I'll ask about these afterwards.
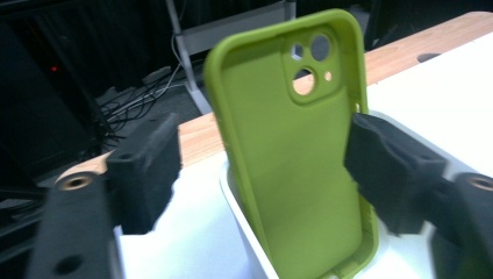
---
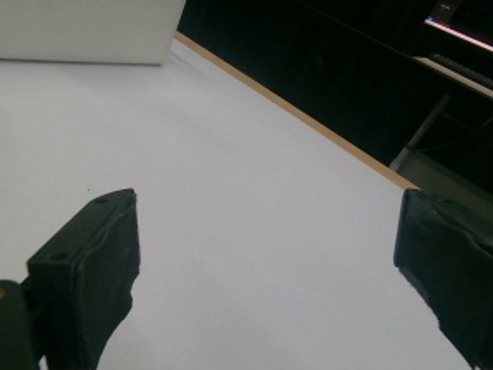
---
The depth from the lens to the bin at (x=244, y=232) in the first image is 0.097 m.
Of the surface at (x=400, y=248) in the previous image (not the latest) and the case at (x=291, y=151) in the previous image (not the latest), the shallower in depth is the case at (x=291, y=151) in the previous image (not the latest).
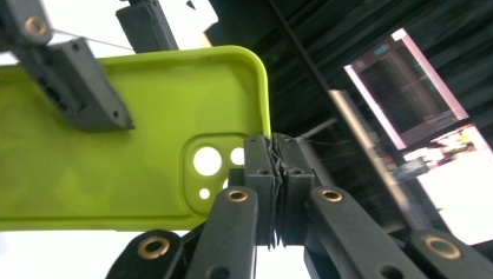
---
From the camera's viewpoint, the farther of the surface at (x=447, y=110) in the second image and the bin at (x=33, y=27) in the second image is the surface at (x=447, y=110) in the second image.
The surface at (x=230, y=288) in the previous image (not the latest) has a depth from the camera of 0.219 m.
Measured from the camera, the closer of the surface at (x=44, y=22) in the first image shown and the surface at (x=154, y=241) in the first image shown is the surface at (x=154, y=241) in the first image shown.
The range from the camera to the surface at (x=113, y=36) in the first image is 1.584 m.
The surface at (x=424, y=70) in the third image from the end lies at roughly 0.341 m from the camera.
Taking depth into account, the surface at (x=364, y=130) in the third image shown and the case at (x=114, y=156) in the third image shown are 1.528 m apart.
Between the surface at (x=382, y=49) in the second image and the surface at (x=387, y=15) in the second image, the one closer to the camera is the surface at (x=382, y=49) in the second image.
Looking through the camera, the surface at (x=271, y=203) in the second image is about 0.313 m away.
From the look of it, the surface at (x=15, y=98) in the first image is 0.967 m from the camera.
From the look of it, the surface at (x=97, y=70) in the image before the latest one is 0.389 m from the camera.
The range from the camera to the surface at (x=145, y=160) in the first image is 0.075 m.
